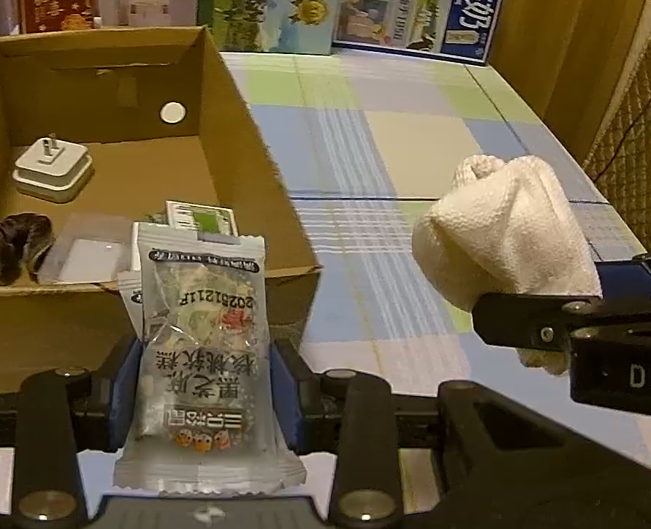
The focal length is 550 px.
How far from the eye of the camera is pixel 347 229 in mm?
514

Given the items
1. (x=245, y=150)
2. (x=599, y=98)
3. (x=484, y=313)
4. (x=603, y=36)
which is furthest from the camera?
(x=599, y=98)

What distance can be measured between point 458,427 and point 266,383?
2.83 inches

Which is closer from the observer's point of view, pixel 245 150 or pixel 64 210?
pixel 245 150

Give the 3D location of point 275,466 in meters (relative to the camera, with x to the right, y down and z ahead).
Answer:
(-0.012, 0.054, 0.138)

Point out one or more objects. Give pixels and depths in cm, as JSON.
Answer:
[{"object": "cardboard box", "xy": [105, 308], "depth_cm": 24.4}, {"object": "snack packet", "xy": [200, 337], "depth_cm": 14.6}]

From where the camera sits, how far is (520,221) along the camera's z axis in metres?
0.180

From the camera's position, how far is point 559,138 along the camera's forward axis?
1.202 m

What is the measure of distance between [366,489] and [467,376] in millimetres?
366

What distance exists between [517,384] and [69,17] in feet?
2.320

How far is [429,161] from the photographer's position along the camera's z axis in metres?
0.630

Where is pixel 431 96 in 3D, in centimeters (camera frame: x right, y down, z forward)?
(16.0, -23.6, 75.3)

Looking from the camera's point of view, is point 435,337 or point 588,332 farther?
point 435,337

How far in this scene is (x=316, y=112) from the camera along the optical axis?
0.659 metres

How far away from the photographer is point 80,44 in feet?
1.469

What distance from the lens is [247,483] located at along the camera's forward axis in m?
0.134

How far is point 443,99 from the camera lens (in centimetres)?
75.4

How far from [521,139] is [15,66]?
0.639 m
